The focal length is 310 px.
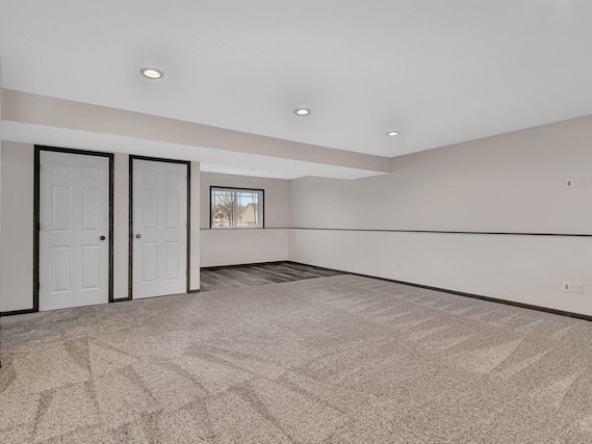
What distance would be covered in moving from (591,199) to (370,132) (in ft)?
8.99

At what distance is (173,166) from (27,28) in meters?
2.82

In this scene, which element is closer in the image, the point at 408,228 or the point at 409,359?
the point at 409,359

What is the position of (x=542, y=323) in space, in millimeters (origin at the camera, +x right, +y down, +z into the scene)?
(2767, 1148, 3598)

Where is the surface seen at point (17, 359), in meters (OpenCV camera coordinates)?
(-2.29, 1.13, 2.42)

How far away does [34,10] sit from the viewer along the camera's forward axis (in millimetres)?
1784

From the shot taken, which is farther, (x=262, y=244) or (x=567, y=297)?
(x=262, y=244)

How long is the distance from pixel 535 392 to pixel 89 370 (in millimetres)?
3159

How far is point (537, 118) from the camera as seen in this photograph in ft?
12.9

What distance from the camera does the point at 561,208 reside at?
4108 mm

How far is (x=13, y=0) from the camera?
1690mm

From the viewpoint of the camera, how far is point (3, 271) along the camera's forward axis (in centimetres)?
356

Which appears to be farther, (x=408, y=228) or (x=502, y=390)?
(x=408, y=228)

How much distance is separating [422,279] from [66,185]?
18.7ft

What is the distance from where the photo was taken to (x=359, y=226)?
7005 mm

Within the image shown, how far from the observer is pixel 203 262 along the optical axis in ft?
24.4

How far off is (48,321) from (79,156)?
6.96 feet

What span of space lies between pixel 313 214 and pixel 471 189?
405 cm

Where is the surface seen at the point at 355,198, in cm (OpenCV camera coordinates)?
(134, -55, 712)

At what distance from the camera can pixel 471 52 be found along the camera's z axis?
93.2 inches

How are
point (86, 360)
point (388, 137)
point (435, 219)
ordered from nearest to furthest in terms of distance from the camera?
point (86, 360) → point (388, 137) → point (435, 219)

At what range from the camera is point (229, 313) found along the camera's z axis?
3.83m

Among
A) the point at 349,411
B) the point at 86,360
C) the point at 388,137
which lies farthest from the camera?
the point at 388,137
